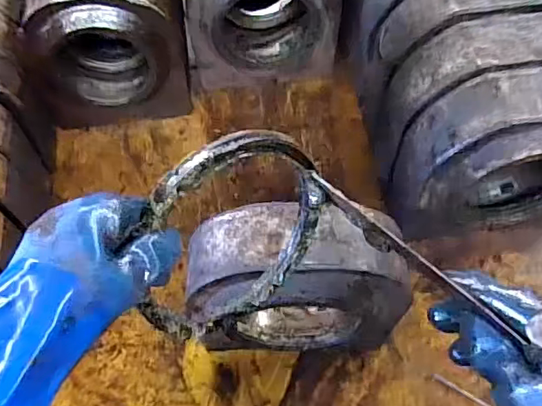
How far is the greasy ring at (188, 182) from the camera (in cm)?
44.5
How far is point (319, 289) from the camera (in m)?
0.656
